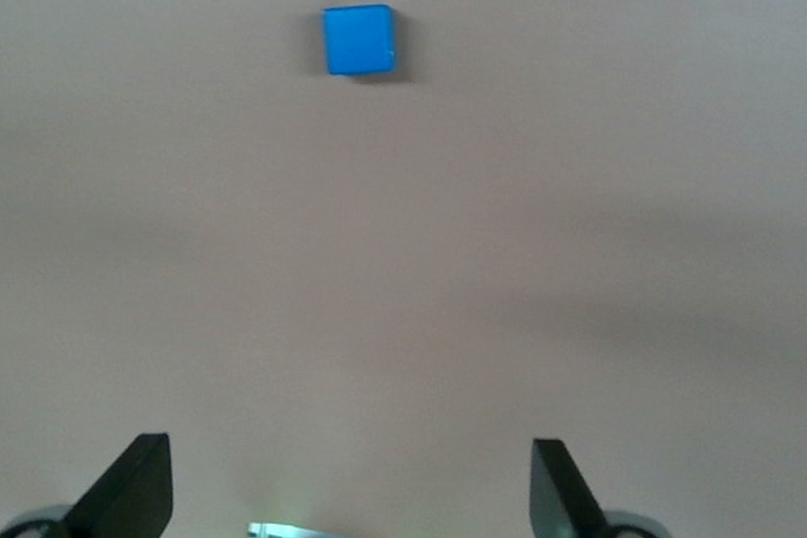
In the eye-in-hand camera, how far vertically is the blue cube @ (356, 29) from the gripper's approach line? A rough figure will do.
It's 18 cm up.
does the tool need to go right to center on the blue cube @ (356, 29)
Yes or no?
No
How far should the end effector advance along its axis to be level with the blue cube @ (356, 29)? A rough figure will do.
It's 32 cm.
